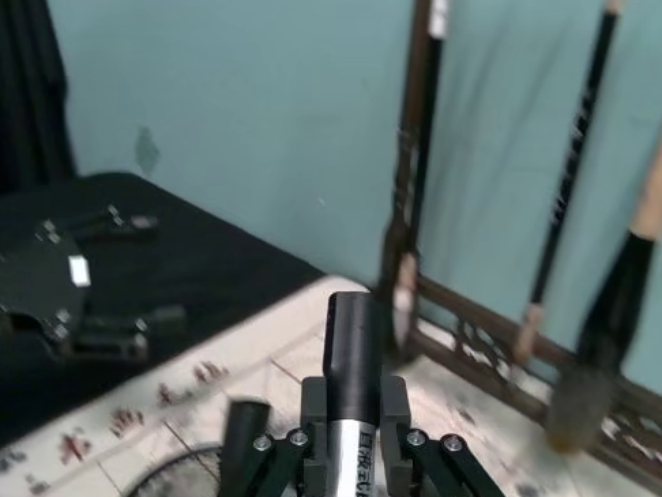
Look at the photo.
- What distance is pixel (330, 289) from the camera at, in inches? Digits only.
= 22
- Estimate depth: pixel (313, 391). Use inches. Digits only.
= 6
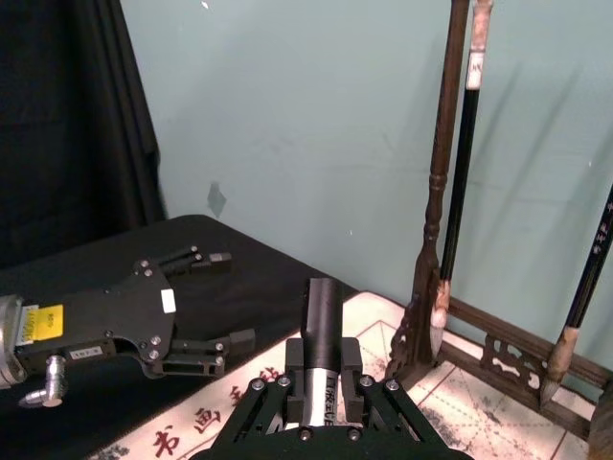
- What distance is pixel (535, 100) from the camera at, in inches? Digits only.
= 12
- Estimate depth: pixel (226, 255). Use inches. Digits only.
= 13
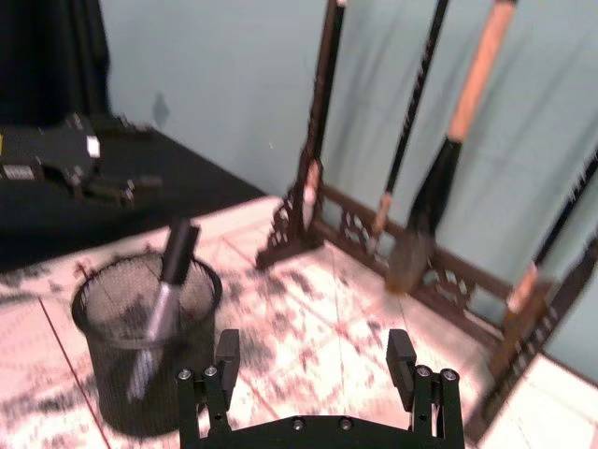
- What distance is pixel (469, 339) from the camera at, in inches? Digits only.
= 14
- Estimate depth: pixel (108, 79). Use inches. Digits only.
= 35
